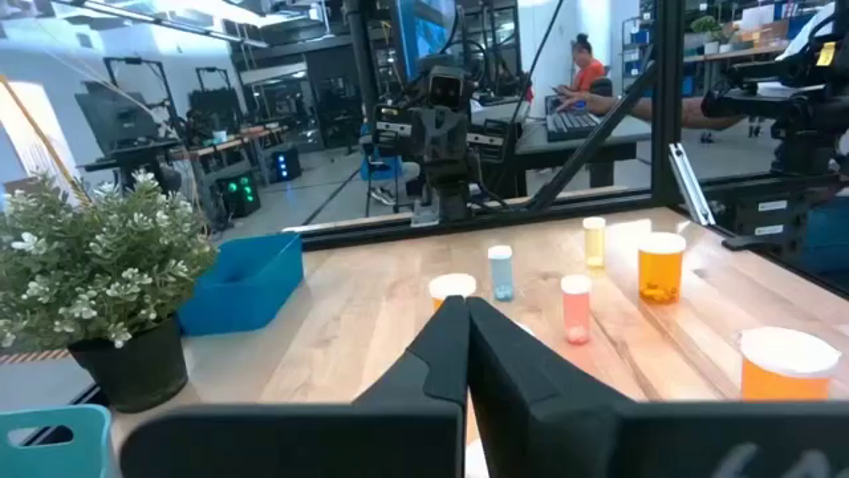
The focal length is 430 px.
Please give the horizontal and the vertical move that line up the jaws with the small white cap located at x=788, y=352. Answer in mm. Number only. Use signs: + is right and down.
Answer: [205, 93]
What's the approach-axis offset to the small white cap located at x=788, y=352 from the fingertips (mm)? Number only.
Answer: 121
